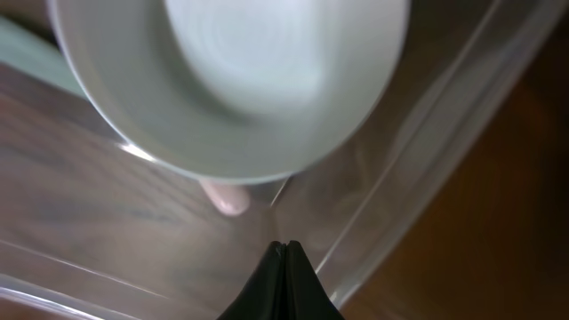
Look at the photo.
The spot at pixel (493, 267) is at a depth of 22.1cm.
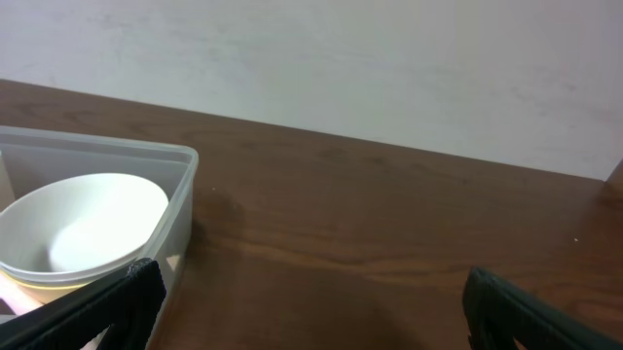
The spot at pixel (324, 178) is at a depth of 47.8cm.
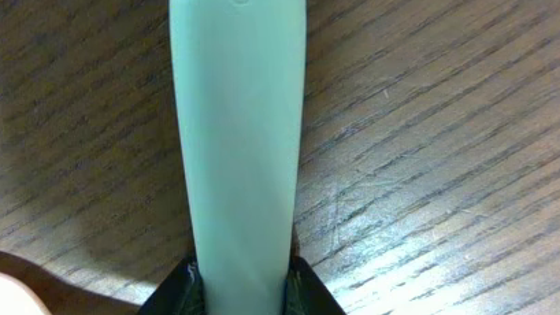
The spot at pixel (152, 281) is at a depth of 9.6cm.
